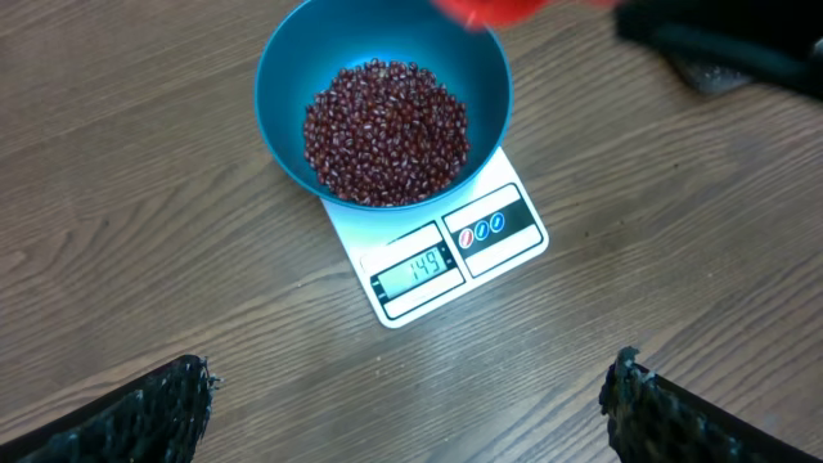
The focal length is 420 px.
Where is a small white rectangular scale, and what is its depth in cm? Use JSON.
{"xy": [430, 250], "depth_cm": 33.4}
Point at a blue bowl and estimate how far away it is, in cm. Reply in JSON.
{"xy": [336, 32], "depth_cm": 31.5}
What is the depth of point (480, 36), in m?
0.291
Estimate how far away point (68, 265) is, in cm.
34.5
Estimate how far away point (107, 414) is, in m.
0.067
